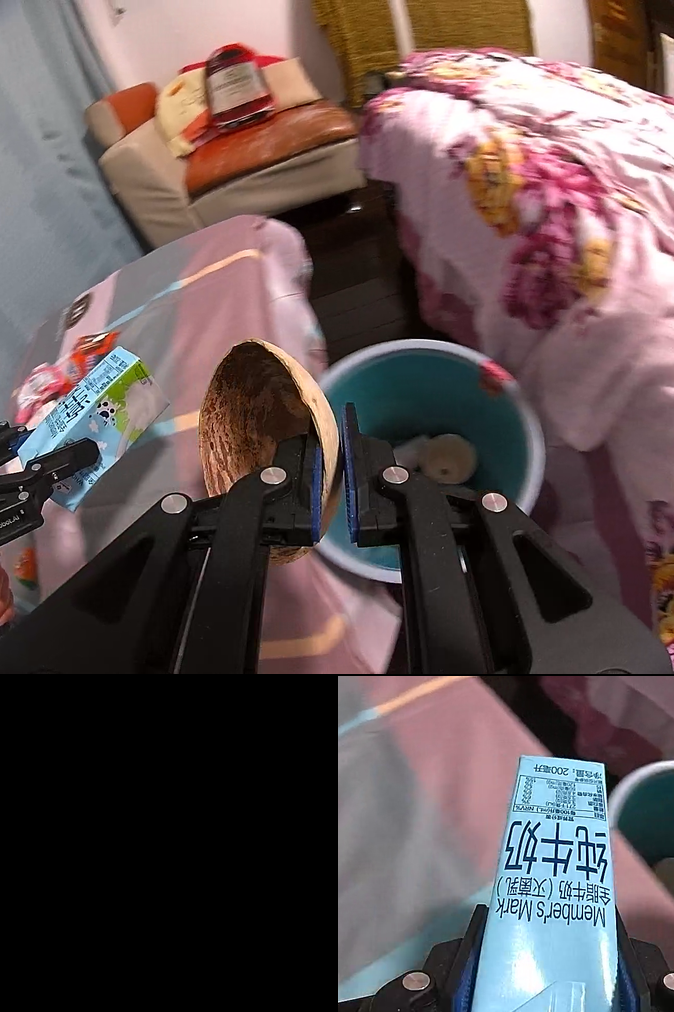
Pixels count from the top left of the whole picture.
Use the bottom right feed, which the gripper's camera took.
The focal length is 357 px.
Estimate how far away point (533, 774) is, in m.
0.138
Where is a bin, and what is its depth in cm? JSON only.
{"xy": [645, 810], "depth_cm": 40.7}
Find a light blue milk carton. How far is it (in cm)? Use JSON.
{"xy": [553, 907], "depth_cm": 9.9}
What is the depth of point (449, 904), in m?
0.214
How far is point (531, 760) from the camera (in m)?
0.144
